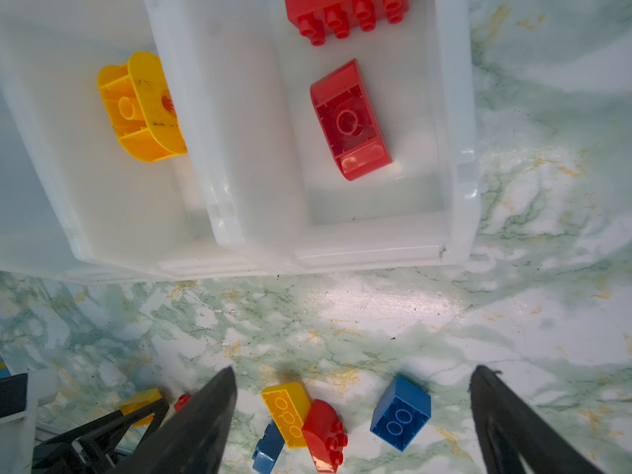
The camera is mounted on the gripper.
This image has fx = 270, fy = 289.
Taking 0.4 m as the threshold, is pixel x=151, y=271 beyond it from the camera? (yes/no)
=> No
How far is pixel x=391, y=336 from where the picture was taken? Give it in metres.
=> Roughly 0.217 m
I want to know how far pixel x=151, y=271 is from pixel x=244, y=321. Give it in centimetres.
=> Roughly 9.4 cm
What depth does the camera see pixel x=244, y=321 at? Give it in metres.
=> Roughly 0.278 m
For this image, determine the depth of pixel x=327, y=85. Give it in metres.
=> Roughly 0.157 m
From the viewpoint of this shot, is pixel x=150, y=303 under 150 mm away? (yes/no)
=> No
